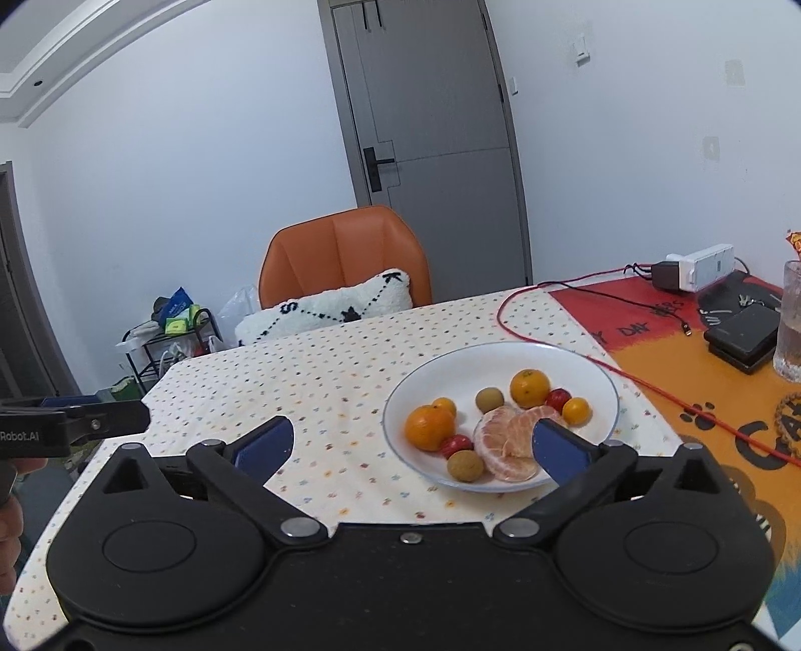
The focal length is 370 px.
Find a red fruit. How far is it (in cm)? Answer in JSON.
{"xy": [557, 399], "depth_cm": 31.9}
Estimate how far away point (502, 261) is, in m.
2.037
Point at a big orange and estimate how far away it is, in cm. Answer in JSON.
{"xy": [429, 427], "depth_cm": 30.1}
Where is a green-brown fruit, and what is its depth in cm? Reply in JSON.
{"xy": [489, 399], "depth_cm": 34.1}
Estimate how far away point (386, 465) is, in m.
0.318
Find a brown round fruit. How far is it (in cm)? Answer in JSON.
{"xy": [466, 466], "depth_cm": 26.5}
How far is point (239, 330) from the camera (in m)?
0.910
